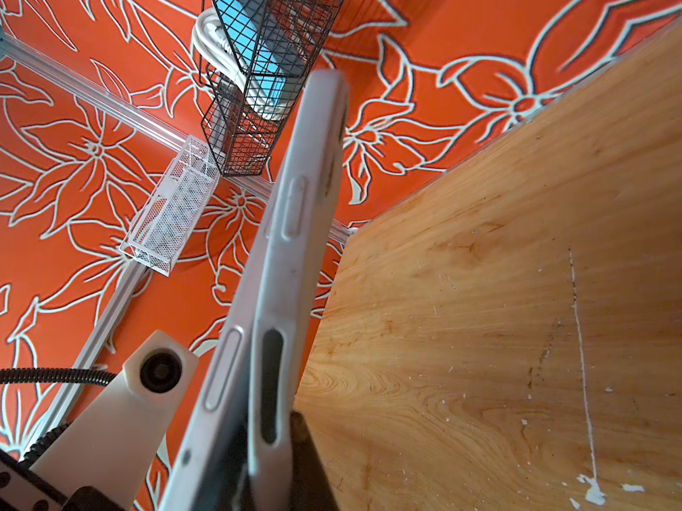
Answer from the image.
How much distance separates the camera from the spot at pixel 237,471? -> 6.6 centimetres.
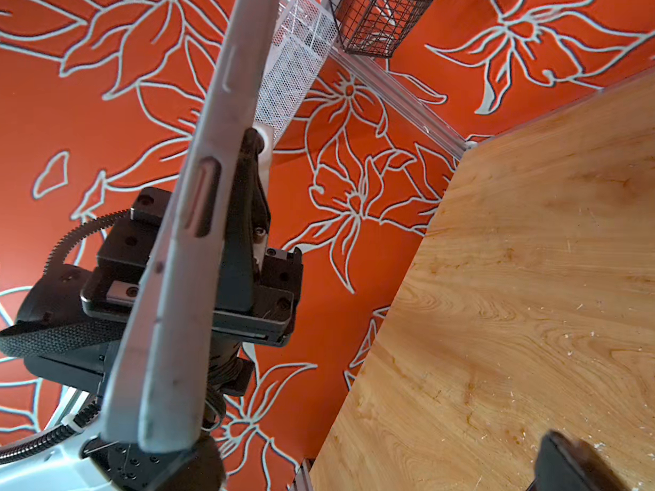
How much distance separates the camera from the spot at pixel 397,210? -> 80.5 centimetres.
